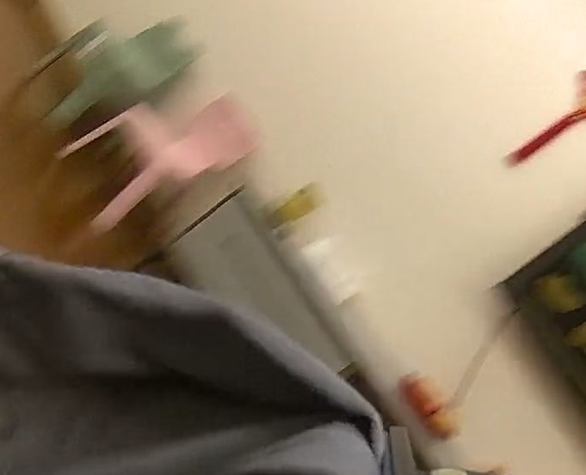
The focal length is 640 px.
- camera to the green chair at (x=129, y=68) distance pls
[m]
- 2.1 m.
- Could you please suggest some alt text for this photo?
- A tilted, blurry view of a room with dark grey fabric in the foreground and colourful objects along a pale wall.
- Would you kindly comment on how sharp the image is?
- The image is heavily blurred, apparently by motion, so most of the details are smeared.
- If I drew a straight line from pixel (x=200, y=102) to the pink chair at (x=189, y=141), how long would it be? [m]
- 0.2 m.
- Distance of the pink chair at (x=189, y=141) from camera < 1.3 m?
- No.
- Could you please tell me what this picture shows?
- It shows a slanted view of a room with a pink chair and a green one at the upper left, a grey unit beside a cream wall, a red object at the right, and grey fabric filling the lower left.
